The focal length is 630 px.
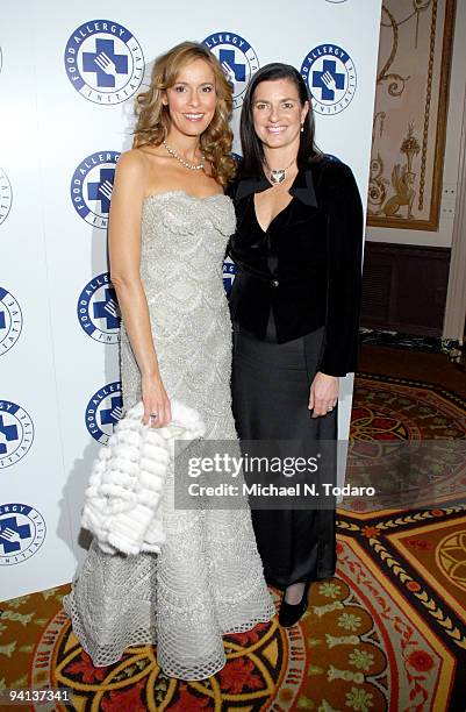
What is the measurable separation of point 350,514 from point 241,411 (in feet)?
3.97

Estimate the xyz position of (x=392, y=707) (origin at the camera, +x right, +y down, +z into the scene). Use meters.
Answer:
(0.53, 1.17, 2.10)

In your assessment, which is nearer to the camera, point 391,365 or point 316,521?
point 316,521

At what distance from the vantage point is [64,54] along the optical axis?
7.16ft

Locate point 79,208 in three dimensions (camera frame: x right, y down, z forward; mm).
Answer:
(-570, -546, 2342)

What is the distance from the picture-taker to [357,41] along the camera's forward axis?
2.63 meters

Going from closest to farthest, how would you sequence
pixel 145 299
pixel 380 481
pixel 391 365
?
pixel 145 299 < pixel 380 481 < pixel 391 365

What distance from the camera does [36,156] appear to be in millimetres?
2238

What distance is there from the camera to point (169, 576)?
213 cm

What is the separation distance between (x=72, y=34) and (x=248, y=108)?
66 centimetres

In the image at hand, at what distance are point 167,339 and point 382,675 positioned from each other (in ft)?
4.62

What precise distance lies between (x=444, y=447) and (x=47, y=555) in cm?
258

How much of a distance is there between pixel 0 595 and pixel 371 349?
422cm

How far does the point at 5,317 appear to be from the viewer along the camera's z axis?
2354 millimetres

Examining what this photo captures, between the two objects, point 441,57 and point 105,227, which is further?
point 441,57

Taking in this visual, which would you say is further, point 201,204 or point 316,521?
point 316,521

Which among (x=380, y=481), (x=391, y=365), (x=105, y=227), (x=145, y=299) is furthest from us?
(x=391, y=365)

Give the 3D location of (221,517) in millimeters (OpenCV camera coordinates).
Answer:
(-44, 613, 2400)

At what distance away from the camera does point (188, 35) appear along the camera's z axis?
2332 mm

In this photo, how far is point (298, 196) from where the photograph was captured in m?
2.14

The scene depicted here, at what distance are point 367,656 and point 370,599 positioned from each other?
335 millimetres

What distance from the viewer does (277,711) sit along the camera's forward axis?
2084 mm

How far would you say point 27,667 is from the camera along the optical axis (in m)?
2.28
